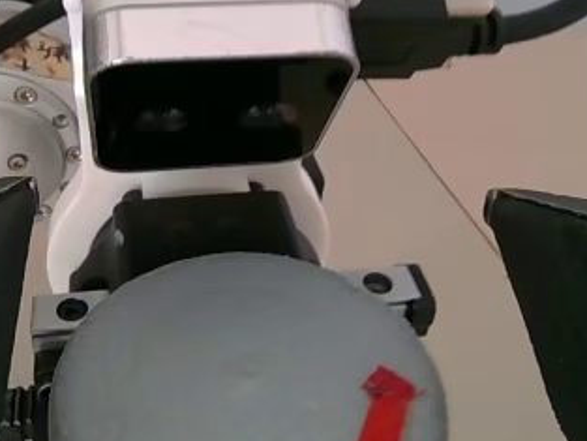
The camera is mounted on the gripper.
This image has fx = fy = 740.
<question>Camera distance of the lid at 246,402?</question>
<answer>about 9.0 centimeters</answer>
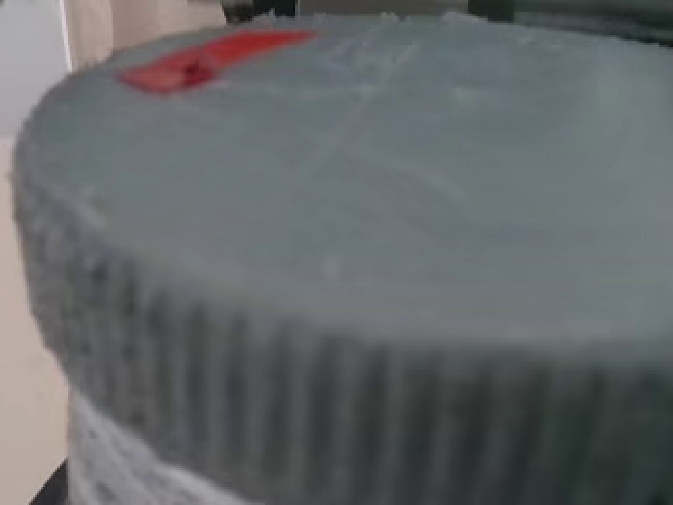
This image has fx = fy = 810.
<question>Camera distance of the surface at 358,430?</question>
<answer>about 4.9 centimeters</answer>
